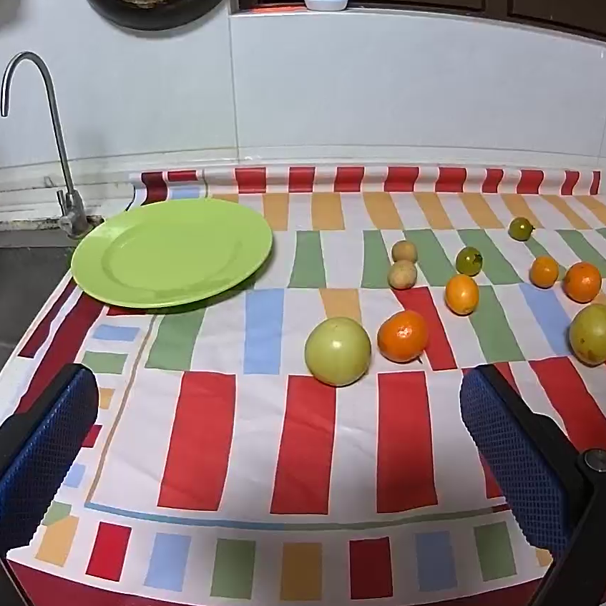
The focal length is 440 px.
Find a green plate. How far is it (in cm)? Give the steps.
Pixel: (178, 251)
Edges: (72, 269), (271, 236)
Apparent size = sqrt((271 - 72)^2 + (269 - 236)^2) = 202 px
Real size ≈ 21.8 cm
Distance = focal length * real size / apparent size = 440 * 21.8 / 202 = 47.5 cm
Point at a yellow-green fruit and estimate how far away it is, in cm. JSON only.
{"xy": [596, 329], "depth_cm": 28.5}
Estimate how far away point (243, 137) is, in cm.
60.1
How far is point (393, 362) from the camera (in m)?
0.329
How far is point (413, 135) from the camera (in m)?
0.590
